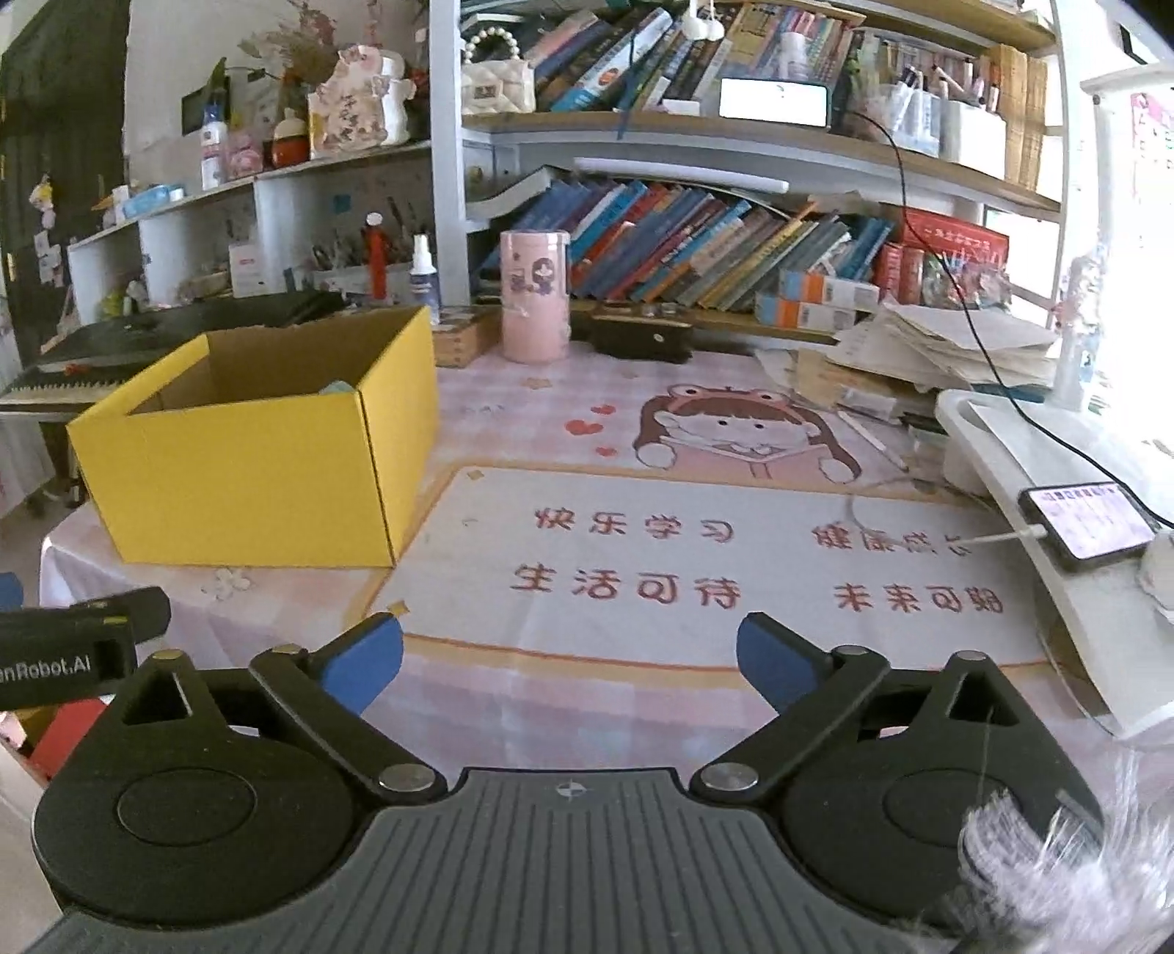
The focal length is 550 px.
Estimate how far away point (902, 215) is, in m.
0.663
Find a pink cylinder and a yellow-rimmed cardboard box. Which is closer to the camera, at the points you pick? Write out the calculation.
Pink cylinder: pixel (536, 303), depth ~ 62.8 cm
Yellow-rimmed cardboard box: pixel (218, 459), depth ~ 28.0 cm
Comparison: 28.0 < 62.8
Answer: yellow-rimmed cardboard box
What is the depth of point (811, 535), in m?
0.360
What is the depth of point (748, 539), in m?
0.358
